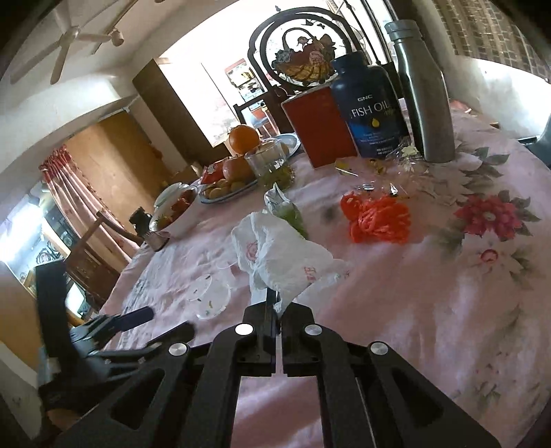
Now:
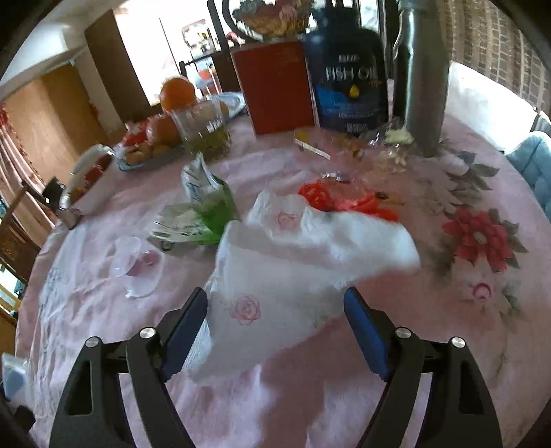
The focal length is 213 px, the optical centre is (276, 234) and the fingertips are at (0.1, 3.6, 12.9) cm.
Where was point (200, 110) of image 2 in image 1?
[267, 151]
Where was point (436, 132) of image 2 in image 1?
[450, 139]
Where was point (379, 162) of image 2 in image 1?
[401, 174]
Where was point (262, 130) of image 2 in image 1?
[317, 163]
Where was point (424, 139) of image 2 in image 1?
[439, 148]
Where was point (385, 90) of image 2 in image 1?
[399, 114]
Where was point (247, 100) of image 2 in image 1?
[301, 140]
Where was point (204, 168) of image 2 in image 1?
[278, 192]
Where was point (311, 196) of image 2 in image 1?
[350, 204]
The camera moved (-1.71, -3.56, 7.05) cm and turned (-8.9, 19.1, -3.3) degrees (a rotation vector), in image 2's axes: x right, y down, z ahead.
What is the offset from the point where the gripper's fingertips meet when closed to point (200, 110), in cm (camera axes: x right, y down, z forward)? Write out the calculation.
Same point in image 1: (267, 151)
Lens distortion: too large to triangulate
Estimated depth: about 23.0 cm
Right of the camera: about -9.9 cm
Down from the camera: about -16.2 cm
Offset = (right, down, depth) - fingertips = (-9.9, -16.2, 23.0) - (0.1, 3.6, 12.9) = (-10.0, -19.8, 10.1) cm
Between the fingers? no
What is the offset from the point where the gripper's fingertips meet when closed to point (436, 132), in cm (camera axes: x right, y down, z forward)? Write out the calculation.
Same point in image 1: (450, 139)
Lens distortion: too large to triangulate
Estimated depth: about 18.0 cm
Right of the camera: about 19.5 cm
Down from the camera: about -12.5 cm
Offset = (right, down, depth) - fingertips = (19.5, -12.5, 18.0) - (0.1, 3.6, 12.9) = (19.4, -16.1, 5.1) cm
Between the fingers? no
